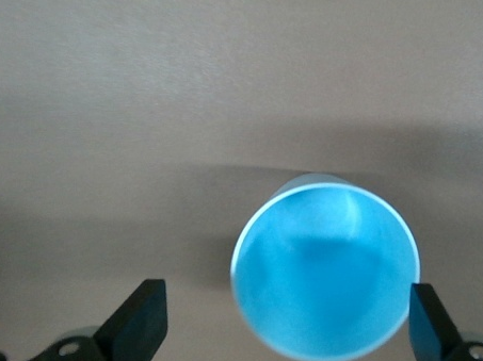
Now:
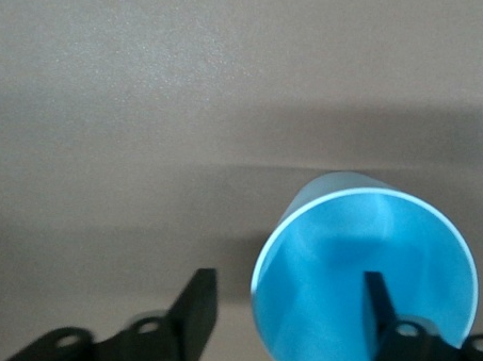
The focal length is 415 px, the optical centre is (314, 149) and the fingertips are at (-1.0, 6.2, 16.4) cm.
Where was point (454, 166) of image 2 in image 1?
[416, 172]
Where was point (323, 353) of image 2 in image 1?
[291, 322]
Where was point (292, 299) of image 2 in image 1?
[267, 278]
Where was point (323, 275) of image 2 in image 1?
[297, 263]
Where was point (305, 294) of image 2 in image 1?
[280, 277]
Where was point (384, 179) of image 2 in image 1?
[354, 181]
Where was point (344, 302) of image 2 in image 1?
[314, 286]
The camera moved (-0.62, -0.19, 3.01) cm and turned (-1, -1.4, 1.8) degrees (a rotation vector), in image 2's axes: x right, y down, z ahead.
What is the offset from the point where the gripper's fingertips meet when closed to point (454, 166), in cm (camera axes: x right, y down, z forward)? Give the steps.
In image 1: (416, 172)
Lens distortion: small
Without the rotation = (416, 172) rotated by (1, 1.4, -1.8) degrees = (427, 161)
Parallax in x = 427 − 454 = -27 px
Pixels from centre = 427 − 314 = 113 px
Depth = (focal length × move right − pixels from centre × move ahead) / parallax = (415 × (-0.62) − 113 × 3.01) / (-27) = (-257.3 − 340.13) / (-27) = -597.43 / (-27) = 22.1 cm
Right of the camera = (x − centre x) × depth / focal length = (454 − 314) × 22.1 / 415 = 7.5 cm
Down from the camera = (y − centre y) × depth / focal length = (166 − 149) × 22.1 / 415 = 0.9 cm
From the fingertips = (right, down, depth) − fingertips = (7.5, 0.9, 22.1) − (-1.0, 6.2, 16.4) = (8.5, -5.3, 5.7) cm
If I closed now, would that point be between the fingertips? no
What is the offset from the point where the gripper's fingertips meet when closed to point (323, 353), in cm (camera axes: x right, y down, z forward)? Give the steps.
In image 1: (291, 322)
Lens distortion: small
Without the rotation = (291, 322) rotated by (1, 1.4, -1.8) degrees = (307, 314)
Parallax in y = 314 − 353 = -39 px
Pixels from centre = 314 − 149 = 165 px
Depth = (focal length × move down − pixels from centre × move ahead) / parallax = (415 × (-0.19) − 165 × 3.01) / (-39) = (-78.85 − 496.65) / (-39) = -575.5 / (-39) = 14.8 cm
Right of the camera = (x − centre x) × depth / focal length = (323 − 314) × 14.8 / 415 = 0.3 cm
Down from the camera = (y − centre y) × depth / focal length = (353 − 149) × 14.8 / 415 = 7.3 cm
From the fingertips = (right, down, depth) − fingertips = (0.3, 7.3, 14.8) − (-1.0, 6.2, 16.4) = (1.3, 1.1, -1.6) cm
If I closed now, would that point be between the fingertips? yes
